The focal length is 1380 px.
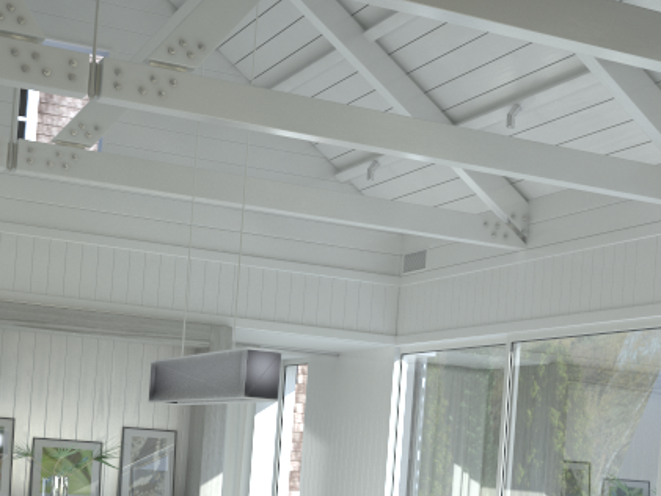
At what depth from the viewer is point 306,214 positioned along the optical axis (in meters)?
10.4

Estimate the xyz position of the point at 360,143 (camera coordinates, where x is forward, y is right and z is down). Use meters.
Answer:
(8.02, 0.17, -0.58)

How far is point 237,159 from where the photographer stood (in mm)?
12662

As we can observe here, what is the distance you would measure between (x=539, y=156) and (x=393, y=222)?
2320 mm

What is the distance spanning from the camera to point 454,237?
1083cm

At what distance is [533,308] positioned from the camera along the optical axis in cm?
1084

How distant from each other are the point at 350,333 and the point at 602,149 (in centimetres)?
375

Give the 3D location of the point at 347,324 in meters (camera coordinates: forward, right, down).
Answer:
(12.90, 0.16, 0.71)

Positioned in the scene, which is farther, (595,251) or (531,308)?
(531,308)

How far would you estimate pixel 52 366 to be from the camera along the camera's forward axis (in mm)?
12143

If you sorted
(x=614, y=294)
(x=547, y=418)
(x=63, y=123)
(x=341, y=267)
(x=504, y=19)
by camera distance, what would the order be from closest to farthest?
1. (x=504, y=19)
2. (x=614, y=294)
3. (x=547, y=418)
4. (x=341, y=267)
5. (x=63, y=123)

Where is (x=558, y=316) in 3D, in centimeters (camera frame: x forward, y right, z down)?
(1047, 173, 51)

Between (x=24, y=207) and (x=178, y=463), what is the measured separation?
2.60 metres

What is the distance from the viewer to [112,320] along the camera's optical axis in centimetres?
1196

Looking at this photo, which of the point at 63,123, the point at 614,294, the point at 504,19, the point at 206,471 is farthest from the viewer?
the point at 63,123

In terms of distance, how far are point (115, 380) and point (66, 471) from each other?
0.99 m

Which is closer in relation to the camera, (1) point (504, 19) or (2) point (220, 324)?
(1) point (504, 19)

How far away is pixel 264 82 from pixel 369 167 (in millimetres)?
1258

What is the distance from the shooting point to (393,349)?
43.0 feet

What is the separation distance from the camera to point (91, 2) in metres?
12.3

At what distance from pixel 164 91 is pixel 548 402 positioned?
4.34 meters

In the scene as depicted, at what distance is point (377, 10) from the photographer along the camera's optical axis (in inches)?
411

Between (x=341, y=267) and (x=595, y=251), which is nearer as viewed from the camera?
(x=595, y=251)
